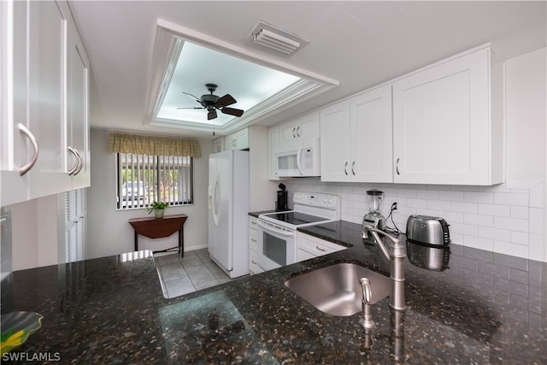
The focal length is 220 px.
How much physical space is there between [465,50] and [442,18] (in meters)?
0.46

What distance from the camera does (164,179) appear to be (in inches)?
169

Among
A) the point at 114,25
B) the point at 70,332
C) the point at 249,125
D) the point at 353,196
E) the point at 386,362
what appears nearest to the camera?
the point at 386,362

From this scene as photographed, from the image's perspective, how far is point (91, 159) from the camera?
12.1 ft

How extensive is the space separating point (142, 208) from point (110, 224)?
1.77ft

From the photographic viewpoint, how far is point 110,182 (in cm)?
388

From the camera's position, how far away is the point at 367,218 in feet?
6.96

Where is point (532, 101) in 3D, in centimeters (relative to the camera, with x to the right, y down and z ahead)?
(164, -51, 141)

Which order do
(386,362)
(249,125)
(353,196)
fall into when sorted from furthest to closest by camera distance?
(249,125), (353,196), (386,362)

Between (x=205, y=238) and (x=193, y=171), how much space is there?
1.42 m

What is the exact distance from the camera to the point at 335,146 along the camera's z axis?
2.35 m

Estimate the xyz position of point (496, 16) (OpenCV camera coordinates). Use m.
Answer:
(1.11, -0.83, 1.11)

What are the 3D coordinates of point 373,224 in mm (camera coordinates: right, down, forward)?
(918, 386, 2051)

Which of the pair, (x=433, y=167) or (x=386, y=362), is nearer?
(x=386, y=362)

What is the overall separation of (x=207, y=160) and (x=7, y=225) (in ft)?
11.9

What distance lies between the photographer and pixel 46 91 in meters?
0.67

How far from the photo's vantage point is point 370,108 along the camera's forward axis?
2.00 meters

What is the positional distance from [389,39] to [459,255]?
1.46m

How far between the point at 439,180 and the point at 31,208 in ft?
9.59

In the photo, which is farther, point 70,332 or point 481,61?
point 481,61

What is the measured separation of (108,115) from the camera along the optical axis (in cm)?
291

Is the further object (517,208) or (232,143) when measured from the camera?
(232,143)

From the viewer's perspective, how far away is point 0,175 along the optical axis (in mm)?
399
